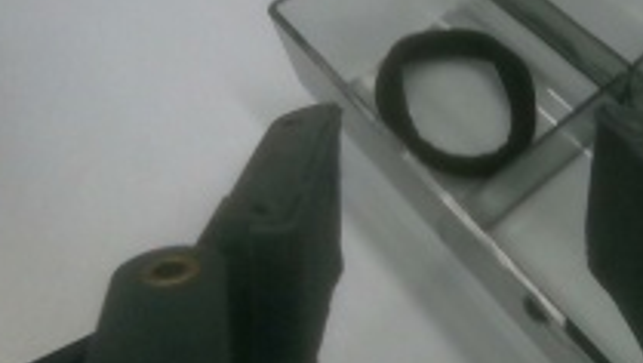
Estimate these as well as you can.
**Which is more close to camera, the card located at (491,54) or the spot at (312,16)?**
I can't find the card in this picture.

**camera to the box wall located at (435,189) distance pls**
5.2 inches

